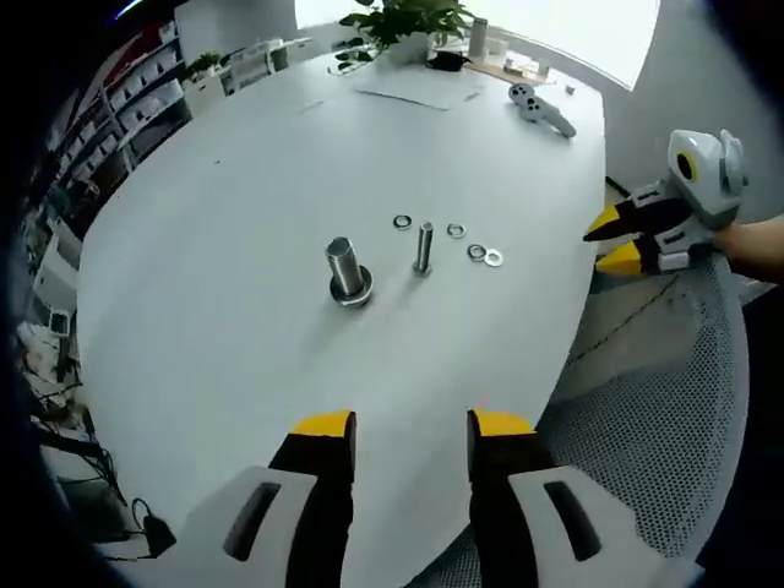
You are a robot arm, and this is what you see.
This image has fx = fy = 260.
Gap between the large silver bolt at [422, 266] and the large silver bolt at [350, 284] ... 38mm
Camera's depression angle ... 64°
